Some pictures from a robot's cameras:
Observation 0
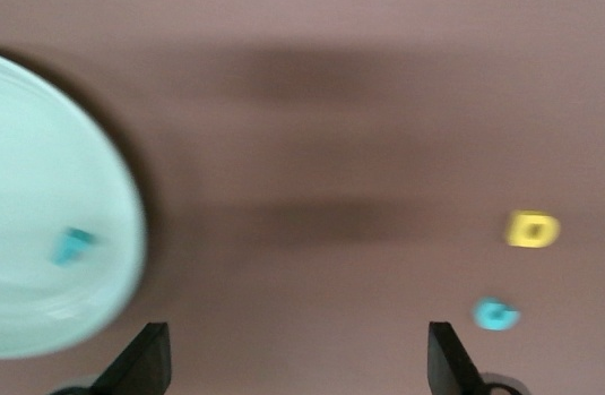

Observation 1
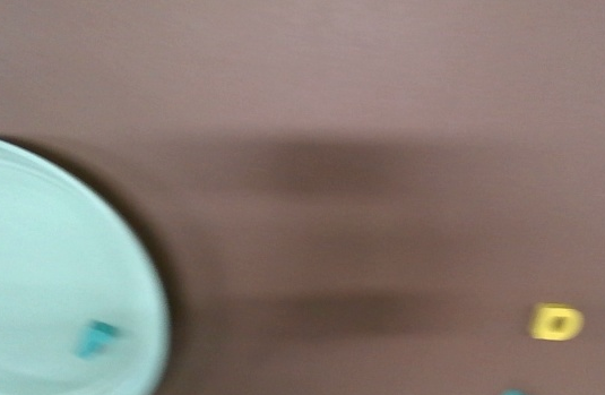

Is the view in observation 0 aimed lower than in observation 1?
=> yes
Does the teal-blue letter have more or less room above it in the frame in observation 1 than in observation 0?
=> more
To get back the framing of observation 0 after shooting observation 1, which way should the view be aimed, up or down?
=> down
